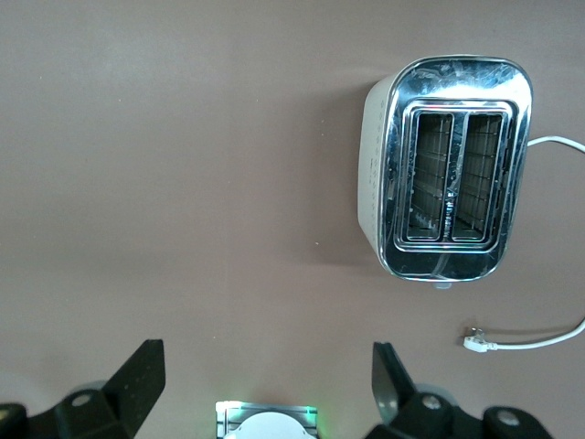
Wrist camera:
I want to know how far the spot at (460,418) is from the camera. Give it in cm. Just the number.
10.3
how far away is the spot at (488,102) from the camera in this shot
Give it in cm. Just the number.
35.7
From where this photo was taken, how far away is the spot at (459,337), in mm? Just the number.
630
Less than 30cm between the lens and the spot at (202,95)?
No.
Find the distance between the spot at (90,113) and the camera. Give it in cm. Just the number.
54.0
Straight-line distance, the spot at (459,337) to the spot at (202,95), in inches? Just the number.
23.5
